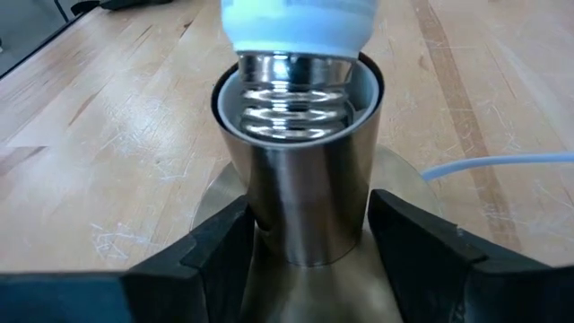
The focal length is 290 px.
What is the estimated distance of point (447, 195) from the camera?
0.397 ft

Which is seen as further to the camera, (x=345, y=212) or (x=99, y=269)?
(x=99, y=269)

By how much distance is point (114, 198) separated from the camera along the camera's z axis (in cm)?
14.9

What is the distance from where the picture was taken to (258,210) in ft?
0.288

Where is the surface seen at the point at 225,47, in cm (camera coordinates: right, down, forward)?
(-5.1, -9.7, 24.3)

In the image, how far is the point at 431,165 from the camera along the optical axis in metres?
0.132

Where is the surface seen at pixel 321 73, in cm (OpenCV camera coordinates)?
(0.8, -1.9, 6.2)

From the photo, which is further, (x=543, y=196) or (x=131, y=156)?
(x=131, y=156)

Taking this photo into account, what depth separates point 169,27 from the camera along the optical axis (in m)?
0.287

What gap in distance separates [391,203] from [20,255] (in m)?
0.165

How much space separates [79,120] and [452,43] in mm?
263

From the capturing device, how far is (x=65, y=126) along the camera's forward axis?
0.657 ft

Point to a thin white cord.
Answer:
[495, 161]

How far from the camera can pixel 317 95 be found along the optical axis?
2.55 inches

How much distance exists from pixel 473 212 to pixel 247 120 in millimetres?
100

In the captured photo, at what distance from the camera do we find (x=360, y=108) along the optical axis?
0.248ft

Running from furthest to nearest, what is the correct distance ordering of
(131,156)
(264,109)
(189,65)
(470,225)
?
(189,65)
(131,156)
(470,225)
(264,109)

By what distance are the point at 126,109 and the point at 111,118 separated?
1.2 centimetres
